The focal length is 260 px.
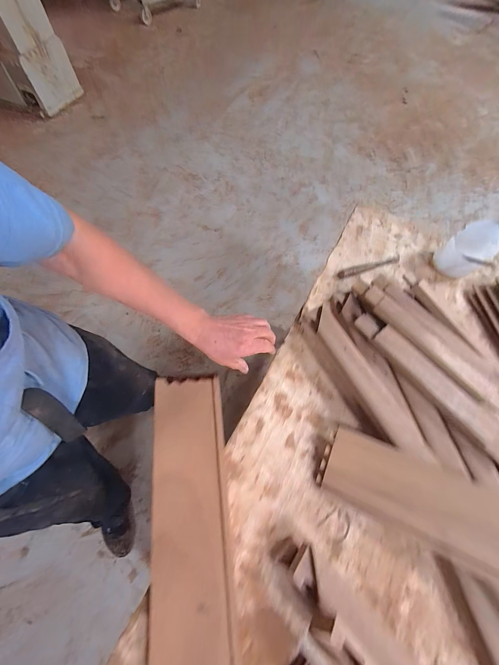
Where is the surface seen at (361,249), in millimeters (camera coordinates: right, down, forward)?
(295, -228, 669)

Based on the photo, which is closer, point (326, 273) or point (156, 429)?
point (156, 429)

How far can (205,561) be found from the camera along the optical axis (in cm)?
40.7

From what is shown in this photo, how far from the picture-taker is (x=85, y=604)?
95.1 cm

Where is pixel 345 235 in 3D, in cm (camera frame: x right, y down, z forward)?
(25.5, -26.9, 67.3)

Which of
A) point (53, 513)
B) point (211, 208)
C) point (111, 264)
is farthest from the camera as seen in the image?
point (211, 208)

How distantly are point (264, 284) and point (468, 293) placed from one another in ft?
3.149

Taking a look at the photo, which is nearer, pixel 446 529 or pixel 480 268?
pixel 446 529

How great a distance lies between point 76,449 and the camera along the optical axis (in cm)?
54.5

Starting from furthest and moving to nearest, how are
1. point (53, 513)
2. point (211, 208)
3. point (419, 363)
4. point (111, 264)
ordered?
1. point (211, 208)
2. point (53, 513)
3. point (419, 363)
4. point (111, 264)

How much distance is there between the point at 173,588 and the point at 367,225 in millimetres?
832

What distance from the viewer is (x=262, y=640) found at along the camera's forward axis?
404 millimetres

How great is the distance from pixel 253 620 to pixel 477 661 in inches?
12.55

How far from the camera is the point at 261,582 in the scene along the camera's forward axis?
428 mm

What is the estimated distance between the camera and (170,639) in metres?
0.386

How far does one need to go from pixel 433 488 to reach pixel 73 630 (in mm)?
1247

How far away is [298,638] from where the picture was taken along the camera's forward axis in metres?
0.410

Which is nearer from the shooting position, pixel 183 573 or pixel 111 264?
pixel 111 264

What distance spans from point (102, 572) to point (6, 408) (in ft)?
3.574

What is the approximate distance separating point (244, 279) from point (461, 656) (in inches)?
53.28

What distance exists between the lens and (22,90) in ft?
5.106

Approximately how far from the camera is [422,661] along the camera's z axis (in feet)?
1.339

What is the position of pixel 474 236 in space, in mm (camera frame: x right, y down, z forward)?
(527, -234, 601)
